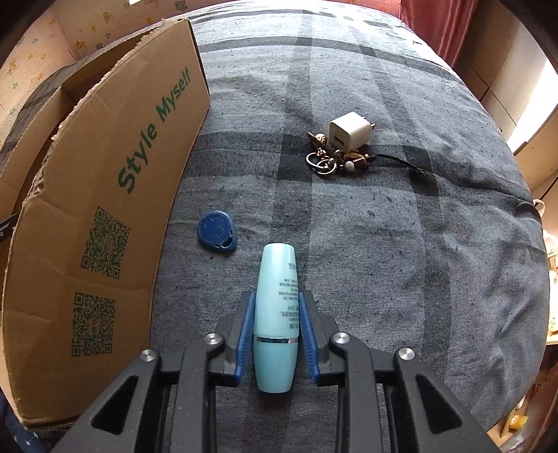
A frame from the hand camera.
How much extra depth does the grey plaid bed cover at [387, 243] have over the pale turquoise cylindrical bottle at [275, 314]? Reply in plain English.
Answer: The grey plaid bed cover at [387, 243] is 38 mm farther back.
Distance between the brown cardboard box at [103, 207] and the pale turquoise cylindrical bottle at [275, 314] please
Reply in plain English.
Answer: It's about 106 mm.
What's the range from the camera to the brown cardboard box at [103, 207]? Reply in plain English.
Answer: I'd estimate 85 mm.
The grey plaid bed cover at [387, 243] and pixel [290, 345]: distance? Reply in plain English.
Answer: Straight line: 97 mm.
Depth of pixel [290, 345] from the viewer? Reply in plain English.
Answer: About 99 mm from the camera.
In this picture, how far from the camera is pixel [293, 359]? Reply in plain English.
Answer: About 100 mm.
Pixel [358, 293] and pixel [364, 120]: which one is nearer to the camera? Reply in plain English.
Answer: Pixel [358, 293], it seems.
